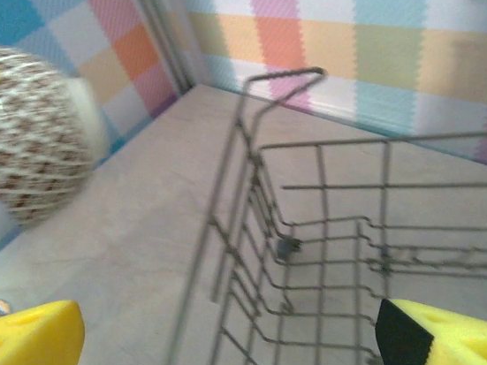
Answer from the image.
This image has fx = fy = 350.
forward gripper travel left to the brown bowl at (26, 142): 4 inches
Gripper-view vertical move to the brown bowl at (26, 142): up
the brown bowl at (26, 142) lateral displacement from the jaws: left 4 inches
